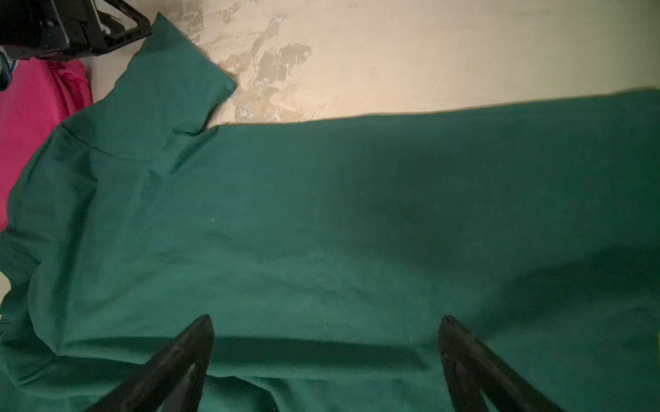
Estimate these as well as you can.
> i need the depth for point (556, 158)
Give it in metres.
0.155 m
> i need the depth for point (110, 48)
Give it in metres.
0.229 m
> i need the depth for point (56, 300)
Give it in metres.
0.271 m
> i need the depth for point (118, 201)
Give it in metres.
0.280 m
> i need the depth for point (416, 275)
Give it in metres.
0.168 m
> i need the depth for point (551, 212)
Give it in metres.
0.151 m
